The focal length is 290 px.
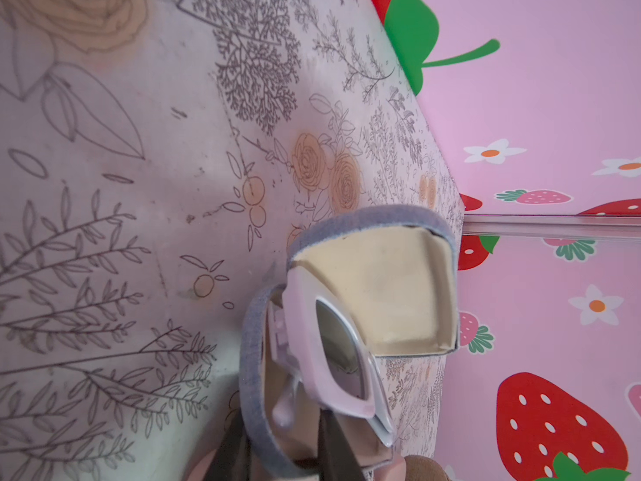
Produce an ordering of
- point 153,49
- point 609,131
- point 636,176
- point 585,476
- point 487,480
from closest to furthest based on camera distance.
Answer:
point 153,49, point 609,131, point 636,176, point 585,476, point 487,480

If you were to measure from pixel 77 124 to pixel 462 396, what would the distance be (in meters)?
0.693

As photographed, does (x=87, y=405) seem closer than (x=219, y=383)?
Yes

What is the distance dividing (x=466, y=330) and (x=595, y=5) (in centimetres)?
52.3

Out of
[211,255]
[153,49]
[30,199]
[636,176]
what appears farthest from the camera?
[636,176]

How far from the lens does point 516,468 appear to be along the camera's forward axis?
53.0 cm

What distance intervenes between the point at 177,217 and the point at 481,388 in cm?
65.6

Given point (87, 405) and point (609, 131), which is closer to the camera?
point (87, 405)

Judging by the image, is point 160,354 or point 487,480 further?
point 487,480

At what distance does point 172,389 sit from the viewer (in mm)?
93

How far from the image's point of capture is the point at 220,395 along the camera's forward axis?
4.36 inches

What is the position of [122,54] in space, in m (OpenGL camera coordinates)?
(-0.054, 0.047, -0.076)

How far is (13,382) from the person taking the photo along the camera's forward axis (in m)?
0.060

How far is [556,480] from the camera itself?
50.3 centimetres

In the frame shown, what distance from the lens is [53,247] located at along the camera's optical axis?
0.065 metres

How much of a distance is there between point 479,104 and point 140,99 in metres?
0.299

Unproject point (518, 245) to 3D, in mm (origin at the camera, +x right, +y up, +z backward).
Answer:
(374, -11, -595)

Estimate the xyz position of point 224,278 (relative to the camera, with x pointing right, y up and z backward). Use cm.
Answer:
(-3.7, -1.4, -10.9)

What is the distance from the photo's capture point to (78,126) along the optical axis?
69 millimetres

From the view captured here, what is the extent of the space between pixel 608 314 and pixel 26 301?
2.337 feet

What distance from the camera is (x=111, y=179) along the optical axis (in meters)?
0.075

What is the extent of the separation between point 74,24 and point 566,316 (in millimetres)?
698

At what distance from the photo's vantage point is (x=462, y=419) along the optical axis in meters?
0.579
